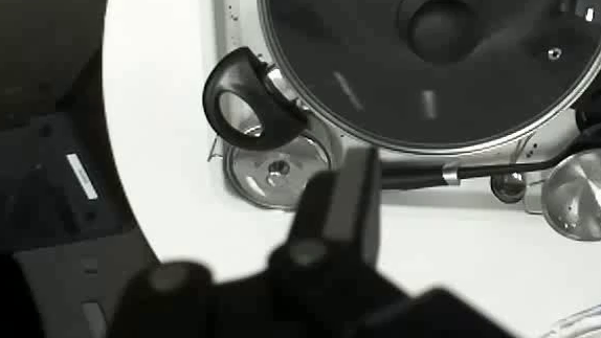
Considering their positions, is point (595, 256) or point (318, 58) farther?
point (595, 256)

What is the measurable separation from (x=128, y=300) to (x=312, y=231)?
30mm

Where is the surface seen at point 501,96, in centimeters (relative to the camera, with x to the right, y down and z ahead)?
(14.9, -5.3, 55.8)

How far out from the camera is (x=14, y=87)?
3.643ft

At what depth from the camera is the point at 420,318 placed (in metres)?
0.10

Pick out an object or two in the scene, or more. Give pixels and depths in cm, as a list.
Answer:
- small metal colander (594, 195): 65.0 cm

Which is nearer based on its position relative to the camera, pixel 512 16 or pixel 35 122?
pixel 512 16

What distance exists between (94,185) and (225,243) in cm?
34.6

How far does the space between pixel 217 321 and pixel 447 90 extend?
0.47 metres

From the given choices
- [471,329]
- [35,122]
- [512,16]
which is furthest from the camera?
[35,122]

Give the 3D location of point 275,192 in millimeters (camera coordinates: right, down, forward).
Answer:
(-20, 20, 702)

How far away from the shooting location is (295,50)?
0.54 m

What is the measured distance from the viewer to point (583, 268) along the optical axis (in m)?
0.78

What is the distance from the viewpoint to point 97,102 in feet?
3.60

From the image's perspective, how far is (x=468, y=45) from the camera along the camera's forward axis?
0.47 meters

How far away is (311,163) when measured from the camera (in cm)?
68.4

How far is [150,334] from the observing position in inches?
4.19

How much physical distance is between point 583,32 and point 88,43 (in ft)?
2.70
